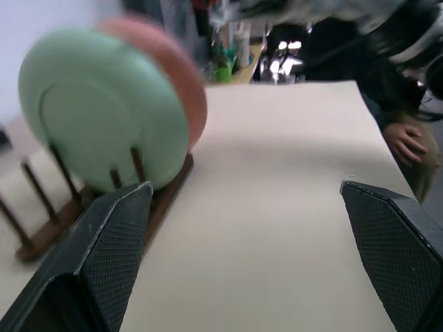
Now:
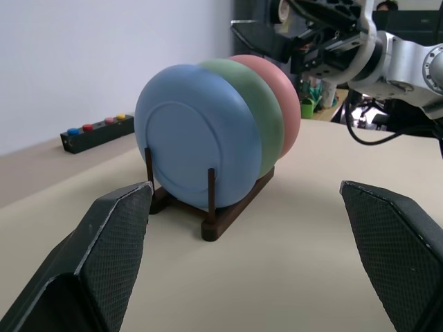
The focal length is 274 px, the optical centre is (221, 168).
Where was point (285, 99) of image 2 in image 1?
[183, 70]
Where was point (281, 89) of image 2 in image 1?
[175, 57]
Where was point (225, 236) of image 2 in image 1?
[146, 267]
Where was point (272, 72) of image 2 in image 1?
[157, 36]
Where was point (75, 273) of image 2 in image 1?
on the gripper
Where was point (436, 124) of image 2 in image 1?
[363, 69]
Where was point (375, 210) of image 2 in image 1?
on the gripper
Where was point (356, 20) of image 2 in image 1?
out of view
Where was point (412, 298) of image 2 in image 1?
on the gripper
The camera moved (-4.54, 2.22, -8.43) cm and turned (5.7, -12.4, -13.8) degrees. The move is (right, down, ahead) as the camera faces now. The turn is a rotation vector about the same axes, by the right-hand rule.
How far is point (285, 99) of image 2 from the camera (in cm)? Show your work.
Same point in image 1: (183, 70)
Lens distortion: small
With the camera's turn undone = (183, 70) rotated by (-5.7, 12.4, 13.8) degrees = (263, 100)
Disparity in x = 263 - 285 = -22 px
Pixels from centre = 263 - 221 = 42 px
Depth = (focal length * move right - pixels from centre * move ahead) / disparity = (274 * (-4.54) - 42 * (-8.43)) / (-22) = (-1243.96 - (-354.06)) / (-22) = -889.9 / (-22) = 40.4 cm
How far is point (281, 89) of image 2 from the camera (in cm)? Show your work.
Same point in image 1: (175, 57)
Lens distortion: small
With the camera's turn undone = (175, 57) rotated by (-5.7, 12.4, 13.8) degrees = (258, 87)
Disparity in x = 258 - 281 = -23 px
Pixels from centre = 258 - 221 = 37 px
Depth = (focal length * move right - pixels from centre * move ahead) / disparity = (274 * (-4.54) - 37 * (-8.43)) / (-23) = (-1243.96 - (-311.91)) / (-23) = -932.05 / (-23) = 40.5 cm
